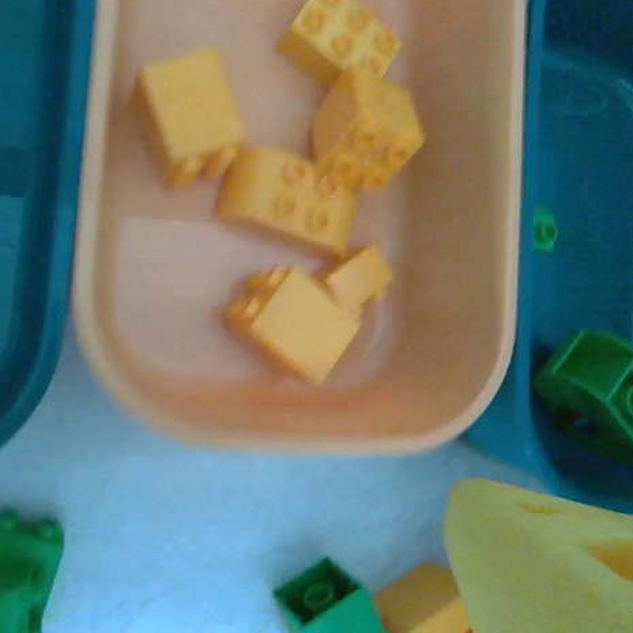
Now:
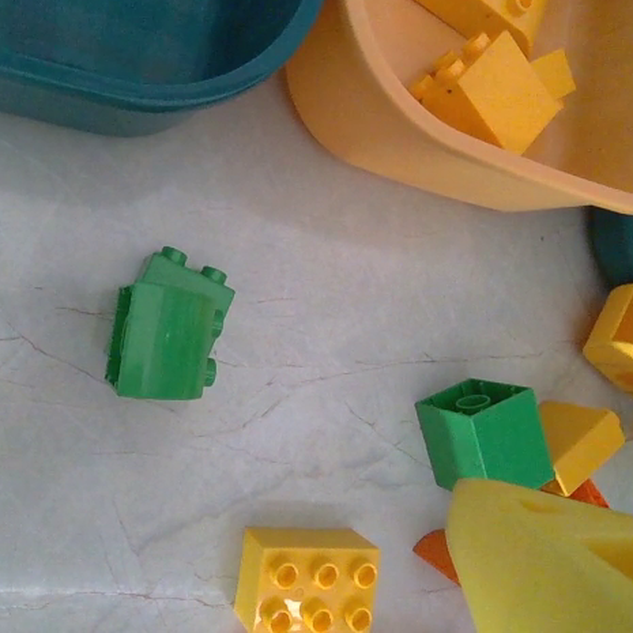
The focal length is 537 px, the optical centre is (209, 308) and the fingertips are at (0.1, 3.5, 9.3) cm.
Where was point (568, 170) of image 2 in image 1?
[394, 365]
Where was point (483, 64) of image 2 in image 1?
[275, 306]
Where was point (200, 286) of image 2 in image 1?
[30, 550]
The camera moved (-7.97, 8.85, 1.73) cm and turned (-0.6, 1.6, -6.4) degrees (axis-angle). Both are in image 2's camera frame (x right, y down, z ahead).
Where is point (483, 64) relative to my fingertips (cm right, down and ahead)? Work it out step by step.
Match in image 1: (275, 306)
Lens distortion: small
Corrected for the turn = (275, 306) rotated by (0.6, -1.6, 6.4) degrees = (260, 307)
Disparity in y = 307 − 64 = 243 px
Pixels from centre = 307 − 308 = -1 px
Depth = (focal length × move down − pixels from centre × move ahead) ÷ disparity = (537 × 8.85 − (-1) × 1.73) ÷ 243 = (4752.45 − (-1.73)) ÷ 243 = 4754.18 ÷ 243 = 19.6 cm
Right of the camera ≈ 10.2 cm
Down from the camera ≈ -9.0 cm
From the fingertips = (right, down, depth) − fingertips = (10.2, -9.0, 19.6) − (0.1, 3.5, 9.3) = (10.1, -12.5, 10.3) cm
Would closing now pinch that exact spot? no
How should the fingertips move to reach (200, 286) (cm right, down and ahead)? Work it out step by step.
Match in image 1: (30, 550)
Lens distortion: small
Corrected for the turn = (30, 550) rotated by (0.6, -1.6, 6.4) degrees = (-12, 523)
Disparity in y = 523 − 286 = 237 px
Pixels from centre = 523 − 308 = 215 px
Depth = (focal length × move down − pixels from centre × move ahead) ÷ disparity = (537 × 8.85 − 215 × 1.73) ÷ 237 = (4752.45 − 371.95) ÷ 237 = 4380.5 ÷ 237 = 18.5 cm
Right of the camera = (x − centre x) × depth ÷ focal length = (200 − 209) × 18.5 ÷ 537 = -0.3 cm
Down from the camera = (y − centre y) × depth ÷ focal length = (286 − 308) × 18.5 ÷ 537 = -0.8 cm
From the fingertips = (right, down, depth) − fingertips = (-0.3, -0.8, 18.5) − (0.1, 3.5, 9.3) = (-0.4, -4.3, 9.2) cm
Would closing now pinch that exact spot? no
